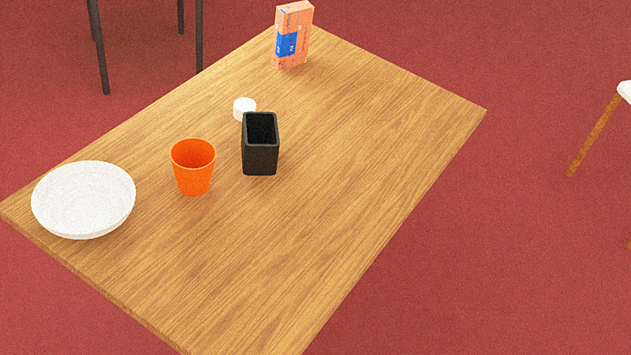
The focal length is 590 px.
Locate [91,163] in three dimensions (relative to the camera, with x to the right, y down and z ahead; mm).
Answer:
(-442, -27, 1174)

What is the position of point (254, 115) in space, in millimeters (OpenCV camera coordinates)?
(-133, -136, 1296)

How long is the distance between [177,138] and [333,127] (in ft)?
1.205

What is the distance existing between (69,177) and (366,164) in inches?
24.83

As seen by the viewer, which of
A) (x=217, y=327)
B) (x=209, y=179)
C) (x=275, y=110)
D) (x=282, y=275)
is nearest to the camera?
(x=217, y=327)

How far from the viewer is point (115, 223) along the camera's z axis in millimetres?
1079

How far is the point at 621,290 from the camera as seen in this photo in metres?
2.070

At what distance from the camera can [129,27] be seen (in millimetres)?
2753

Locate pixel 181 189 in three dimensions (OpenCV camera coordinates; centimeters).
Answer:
(-27.4, 2.4, 121.2)

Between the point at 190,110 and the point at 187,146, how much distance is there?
8.43 inches

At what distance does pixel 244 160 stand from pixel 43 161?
1.193 m

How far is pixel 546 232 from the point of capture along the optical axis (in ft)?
7.263

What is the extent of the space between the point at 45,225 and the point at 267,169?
448mm

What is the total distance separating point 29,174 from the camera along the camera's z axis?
207.0 centimetres

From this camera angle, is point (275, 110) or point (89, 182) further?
point (275, 110)

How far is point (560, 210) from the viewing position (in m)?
2.302

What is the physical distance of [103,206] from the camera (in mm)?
1168

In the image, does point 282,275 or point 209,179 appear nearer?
point 282,275

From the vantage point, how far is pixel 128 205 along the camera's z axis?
1149 millimetres

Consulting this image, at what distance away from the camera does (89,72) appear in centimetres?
249.3

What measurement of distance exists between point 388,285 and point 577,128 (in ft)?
4.343

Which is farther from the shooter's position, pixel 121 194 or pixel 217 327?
pixel 121 194

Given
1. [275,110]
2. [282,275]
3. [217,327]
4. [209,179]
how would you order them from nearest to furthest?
[217,327] → [282,275] → [209,179] → [275,110]
